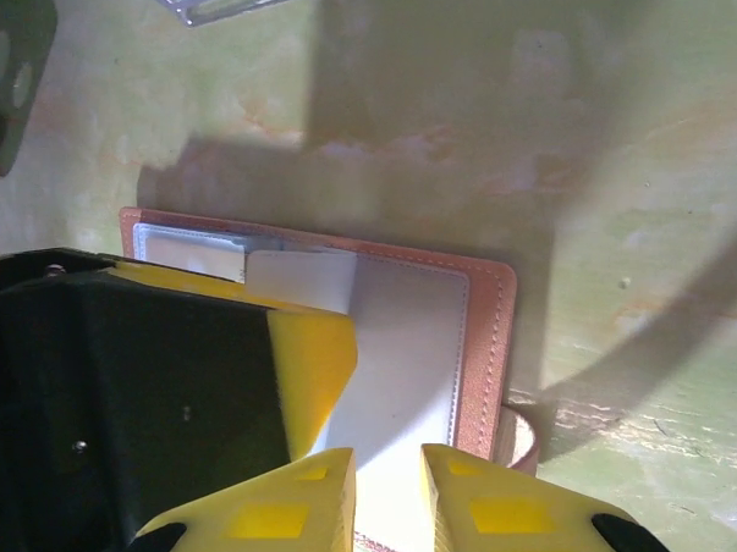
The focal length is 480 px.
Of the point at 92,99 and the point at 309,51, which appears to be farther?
the point at 92,99

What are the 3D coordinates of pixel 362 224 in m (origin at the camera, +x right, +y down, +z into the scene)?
(-0.002, -0.016, 0.144)

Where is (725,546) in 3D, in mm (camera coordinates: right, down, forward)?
(86, 65, 111)

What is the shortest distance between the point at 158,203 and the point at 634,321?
171 mm

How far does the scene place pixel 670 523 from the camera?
0.380ft

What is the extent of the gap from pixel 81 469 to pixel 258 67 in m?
0.122

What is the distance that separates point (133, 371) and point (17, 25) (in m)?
0.081

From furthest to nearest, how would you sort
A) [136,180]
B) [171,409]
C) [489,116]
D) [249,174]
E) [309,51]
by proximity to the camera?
[136,180]
[249,174]
[309,51]
[489,116]
[171,409]

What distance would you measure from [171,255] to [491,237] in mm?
125

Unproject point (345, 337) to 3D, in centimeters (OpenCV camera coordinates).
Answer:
(-0.6, 1.6, 12.7)

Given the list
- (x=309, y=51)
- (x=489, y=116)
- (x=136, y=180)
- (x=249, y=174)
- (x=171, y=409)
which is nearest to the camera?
(x=171, y=409)

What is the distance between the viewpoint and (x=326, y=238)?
0.496 ft

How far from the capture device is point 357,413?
0.154 m

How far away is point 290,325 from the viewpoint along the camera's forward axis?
101 millimetres

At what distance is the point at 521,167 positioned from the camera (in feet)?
0.386

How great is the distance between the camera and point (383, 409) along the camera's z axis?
149 mm

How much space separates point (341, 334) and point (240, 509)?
0.060m

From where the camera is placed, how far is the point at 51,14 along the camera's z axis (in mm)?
199

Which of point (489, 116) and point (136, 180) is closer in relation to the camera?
point (489, 116)

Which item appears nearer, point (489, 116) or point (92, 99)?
point (489, 116)

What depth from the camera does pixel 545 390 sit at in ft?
0.411

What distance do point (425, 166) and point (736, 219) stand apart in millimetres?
72

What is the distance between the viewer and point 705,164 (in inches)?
3.87
